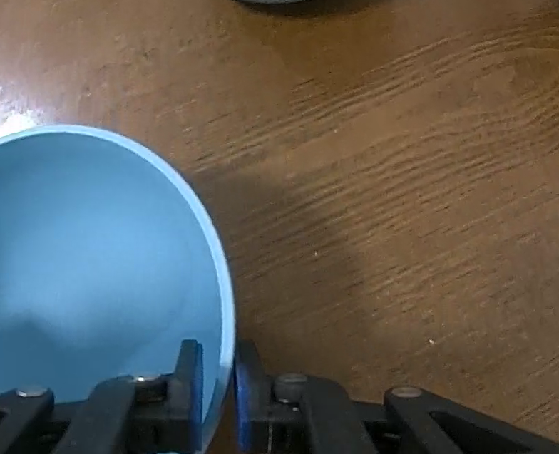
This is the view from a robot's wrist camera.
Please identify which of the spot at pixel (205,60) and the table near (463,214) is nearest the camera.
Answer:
the table near (463,214)
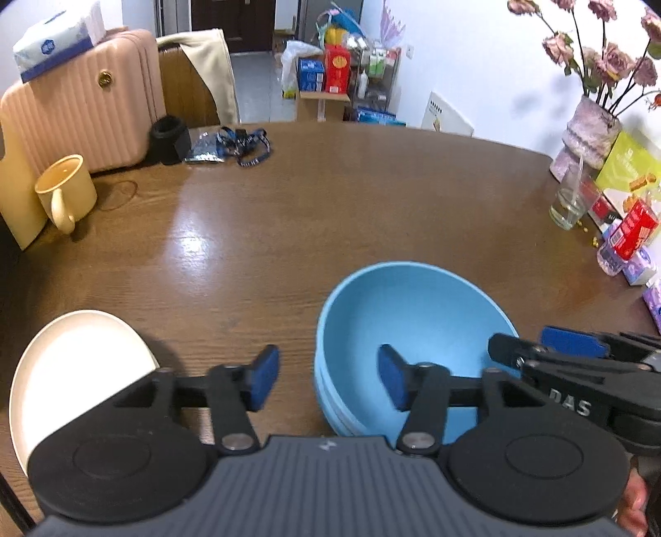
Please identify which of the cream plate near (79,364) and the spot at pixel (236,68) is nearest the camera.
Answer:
the cream plate near (79,364)
